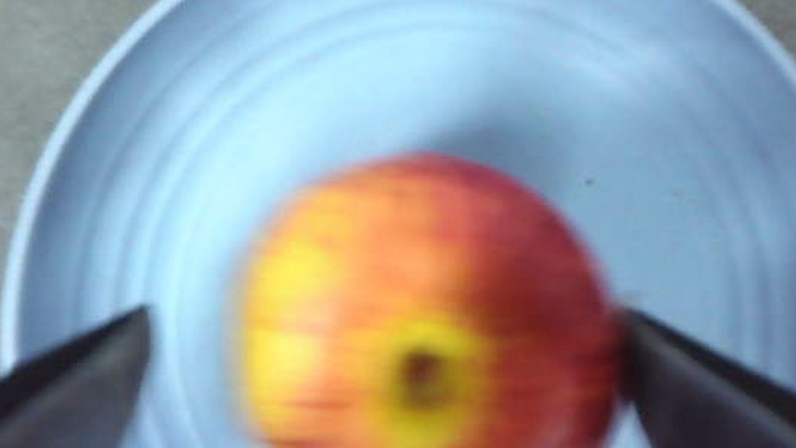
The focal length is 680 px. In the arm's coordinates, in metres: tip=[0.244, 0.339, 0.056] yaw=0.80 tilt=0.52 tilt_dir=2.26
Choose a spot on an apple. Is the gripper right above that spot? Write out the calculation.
Apple: pixel (433, 328)
Going straight down, the gripper lands at: (392, 323)
Error right in the picture ~ 0.004 m
Error up in the picture ~ 0.000 m
Picture right, in the arm's axes = (cos(yaw), sin(yaw)) = (cos(0.80), sin(0.80)) = (0.697, 0.717)
Picture up, in the arm's axes = (-sin(yaw), cos(yaw)) = (-0.717, 0.697)
Move = error right * picture right + error up * picture up = 0.004 * (0.697, 0.717) + 0.000 * (-0.717, 0.697) = (0.003, 0.003) m
Target = tip + move = (0.244, 0.339) + (0.003, 0.003) = (0.247, 0.342) m
Distance to move = sqrt(0.003**2 + 0.003**2) = 0.004 m
Lined up (within 0.02 m)? 0.004 < 0.02, so yes
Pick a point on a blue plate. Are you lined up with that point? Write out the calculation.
Blue plate: pixel (521, 37)
Going straight down, the gripper lands at: (392, 323)
Error right in the picture ~ 0.035 m
Error up in the picture ~ 0.073 m
Picture right, in the arm's axes = (cos(yaw), sin(yaw)) = (cos(0.80), sin(0.80)) = (0.697, 0.717)
Picture up, in the arm's axes = (-sin(yaw), cos(yaw)) = (-0.717, 0.697)
Move = error right * picture right + error up * picture up = 0.035 * (0.697, 0.717) + 0.073 * (-0.717, 0.697) = (-0.028, 0.076) m
Target = tip + move = (0.244, 0.339) + (-0.028, 0.076) = (0.216, 0.415) m
Distance to move = sqrt((-0.028)**2 + 0.076**2) = 0.081 m
Lined up (within 0.02 m)? 0.081 >= 0.02, so no
